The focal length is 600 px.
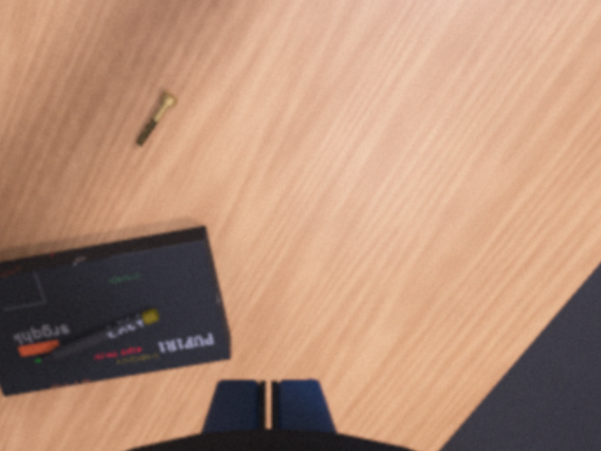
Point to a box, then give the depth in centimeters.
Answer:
[95, 299], 40.8 centimeters

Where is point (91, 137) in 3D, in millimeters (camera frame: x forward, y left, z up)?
(402, 142, 60)

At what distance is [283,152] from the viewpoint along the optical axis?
0.418m

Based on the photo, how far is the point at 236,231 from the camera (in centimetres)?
43.5

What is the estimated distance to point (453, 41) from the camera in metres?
0.404

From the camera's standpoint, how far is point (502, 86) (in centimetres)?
41.7

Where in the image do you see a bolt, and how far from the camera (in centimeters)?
[158, 116], 39.3 centimeters

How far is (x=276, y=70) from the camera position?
39.9 cm

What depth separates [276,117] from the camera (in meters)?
0.410

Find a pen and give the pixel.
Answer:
(102, 334)

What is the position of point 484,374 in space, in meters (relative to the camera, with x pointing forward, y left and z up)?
(0.497, -0.151, -0.123)

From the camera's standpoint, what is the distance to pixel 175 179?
1.369ft

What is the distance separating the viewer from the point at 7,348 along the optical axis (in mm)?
415

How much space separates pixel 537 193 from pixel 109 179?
305 millimetres
